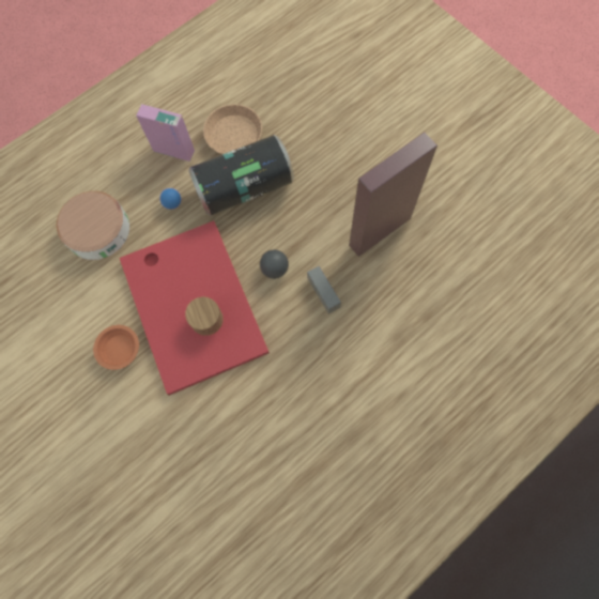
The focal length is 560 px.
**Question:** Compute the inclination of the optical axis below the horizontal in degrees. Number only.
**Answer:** 72

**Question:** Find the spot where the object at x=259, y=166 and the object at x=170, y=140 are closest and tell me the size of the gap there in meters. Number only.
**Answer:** 0.035

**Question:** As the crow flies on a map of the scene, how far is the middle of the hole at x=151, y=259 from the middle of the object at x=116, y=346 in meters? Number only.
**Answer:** 0.119

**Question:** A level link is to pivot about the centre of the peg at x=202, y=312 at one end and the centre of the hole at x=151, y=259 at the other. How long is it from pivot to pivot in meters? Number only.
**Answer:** 0.110

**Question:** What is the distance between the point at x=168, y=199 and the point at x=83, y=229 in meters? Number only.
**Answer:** 0.111

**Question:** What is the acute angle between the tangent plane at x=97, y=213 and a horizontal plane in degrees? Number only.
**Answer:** 0

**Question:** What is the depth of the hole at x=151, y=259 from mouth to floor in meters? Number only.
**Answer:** 0.010

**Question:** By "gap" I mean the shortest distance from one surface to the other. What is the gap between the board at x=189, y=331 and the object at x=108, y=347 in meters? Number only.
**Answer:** 0.010

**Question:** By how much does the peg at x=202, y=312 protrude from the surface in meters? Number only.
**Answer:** 0.030

